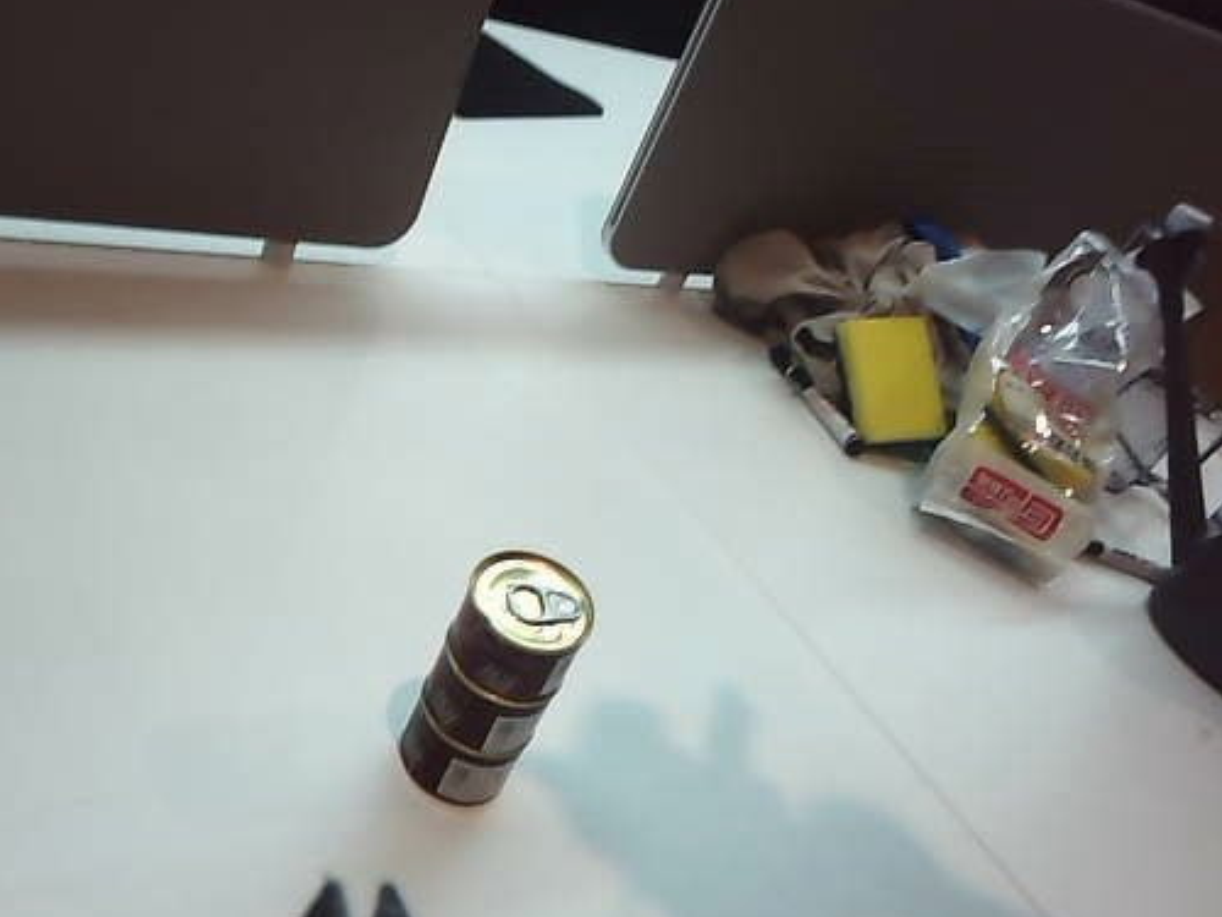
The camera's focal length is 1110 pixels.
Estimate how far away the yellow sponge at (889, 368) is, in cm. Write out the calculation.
True size ≈ 10.4 cm
Endpoints: (880, 319), (903, 441)
Size in pixels = √((903 - 880)² + (441 - 319)²) = 124 px
Depth = focal length · true size / size in pixels = 1110 · 10.4 / 124 = 93.1 cm
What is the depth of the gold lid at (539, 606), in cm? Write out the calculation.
True size ≈ 5.2 cm
Endpoints: (474, 573), (587, 630)
Size in pixels = √((587 - 474)² + (630 - 573)²) = 127 px
Depth = focal length · true size / size in pixels = 1110 · 5.2 / 127 = 45.4 cm
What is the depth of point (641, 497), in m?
0.746
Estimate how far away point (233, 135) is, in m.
0.733
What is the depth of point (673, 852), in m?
0.516
